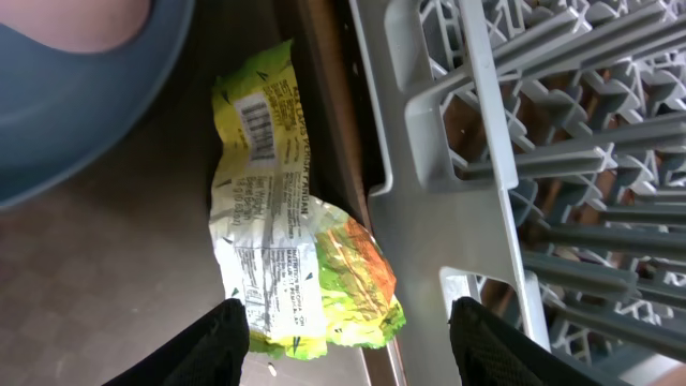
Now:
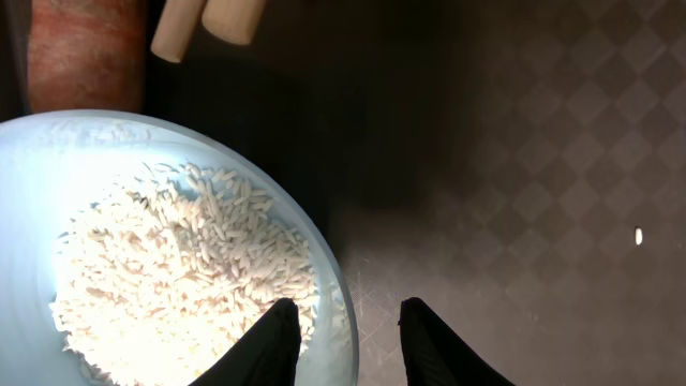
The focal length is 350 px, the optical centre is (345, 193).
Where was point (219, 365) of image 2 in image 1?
on the gripper
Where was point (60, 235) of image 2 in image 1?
out of view
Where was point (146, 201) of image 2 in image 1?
out of view
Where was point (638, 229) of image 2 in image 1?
[270, 364]
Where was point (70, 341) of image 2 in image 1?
out of view
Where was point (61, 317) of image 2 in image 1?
out of view
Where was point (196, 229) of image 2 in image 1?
out of view
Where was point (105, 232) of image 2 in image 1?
out of view
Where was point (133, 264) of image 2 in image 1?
out of view
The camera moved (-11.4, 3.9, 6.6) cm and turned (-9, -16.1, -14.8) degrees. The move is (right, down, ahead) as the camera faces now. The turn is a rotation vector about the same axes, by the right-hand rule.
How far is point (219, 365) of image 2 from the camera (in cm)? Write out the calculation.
Match in image 1: it moves with the camera, so can't triangulate
Depth by eye ≈ 6.0 cm
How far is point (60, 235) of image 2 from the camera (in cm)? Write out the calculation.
Match in image 1: out of view, so can't triangulate
Depth by eye ≈ 12.0 cm
